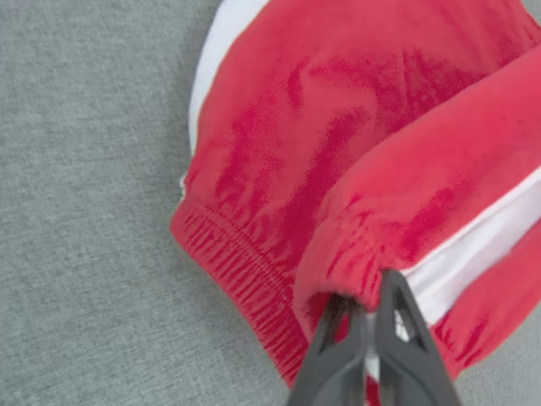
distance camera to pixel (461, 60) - 251 mm.
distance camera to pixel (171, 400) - 173 mm.
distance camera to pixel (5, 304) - 160 mm.
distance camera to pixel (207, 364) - 179 mm.
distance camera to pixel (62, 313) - 164 mm.
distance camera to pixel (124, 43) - 184 mm.
